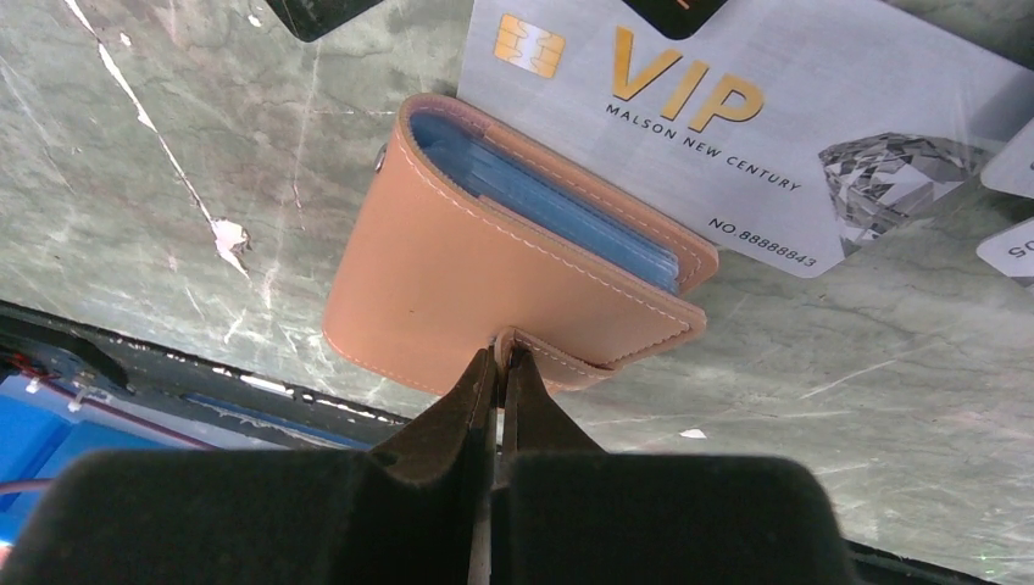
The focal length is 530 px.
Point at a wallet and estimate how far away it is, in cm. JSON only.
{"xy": [476, 280], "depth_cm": 12.0}
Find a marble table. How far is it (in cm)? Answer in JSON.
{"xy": [184, 184], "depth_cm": 15.1}
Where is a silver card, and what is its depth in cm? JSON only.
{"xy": [730, 98], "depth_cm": 8.6}
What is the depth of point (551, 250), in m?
0.10
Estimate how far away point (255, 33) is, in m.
0.10
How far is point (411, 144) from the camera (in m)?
0.10
